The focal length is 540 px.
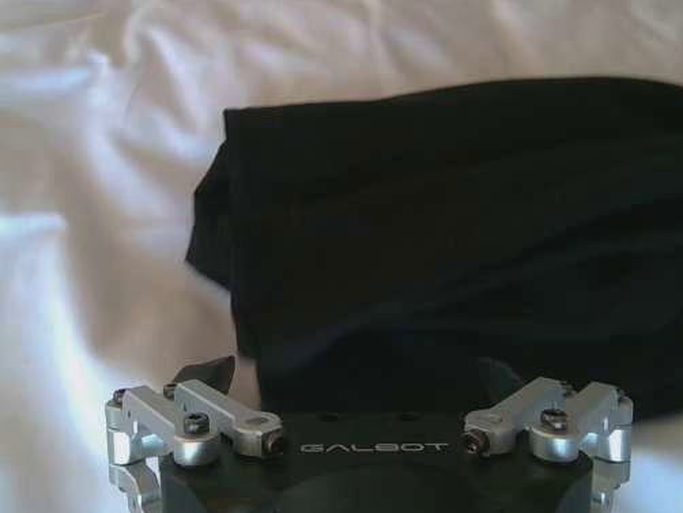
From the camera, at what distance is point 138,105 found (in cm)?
30.5

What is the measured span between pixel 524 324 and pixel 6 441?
223 millimetres

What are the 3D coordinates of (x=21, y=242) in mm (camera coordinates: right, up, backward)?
(-153, 7, -251)

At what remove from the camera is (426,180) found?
26.3 cm

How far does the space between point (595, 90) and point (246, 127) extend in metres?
0.193

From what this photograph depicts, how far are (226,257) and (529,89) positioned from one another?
18.8cm

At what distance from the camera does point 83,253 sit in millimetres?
252

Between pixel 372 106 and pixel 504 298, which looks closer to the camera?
pixel 504 298

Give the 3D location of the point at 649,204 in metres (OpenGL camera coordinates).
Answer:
(0.146, 0.025, -0.255)

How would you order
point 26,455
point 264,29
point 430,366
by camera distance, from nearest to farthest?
point 26,455 < point 430,366 < point 264,29

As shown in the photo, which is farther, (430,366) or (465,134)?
(465,134)

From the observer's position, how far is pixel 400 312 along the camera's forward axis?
0.797 feet

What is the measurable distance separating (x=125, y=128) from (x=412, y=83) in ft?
0.547

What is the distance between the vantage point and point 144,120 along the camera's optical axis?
0.985ft

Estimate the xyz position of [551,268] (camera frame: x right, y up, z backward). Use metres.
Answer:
(0.097, -0.006, -0.249)

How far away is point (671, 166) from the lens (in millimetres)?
252

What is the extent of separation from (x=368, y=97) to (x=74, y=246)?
6.93 inches

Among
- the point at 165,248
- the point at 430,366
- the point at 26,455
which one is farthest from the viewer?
the point at 165,248

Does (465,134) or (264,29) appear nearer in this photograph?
(465,134)

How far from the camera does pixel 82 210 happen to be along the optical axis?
26.7 centimetres

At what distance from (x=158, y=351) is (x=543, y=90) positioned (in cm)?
24.0

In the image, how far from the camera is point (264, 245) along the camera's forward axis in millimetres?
242

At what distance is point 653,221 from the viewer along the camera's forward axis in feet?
0.834
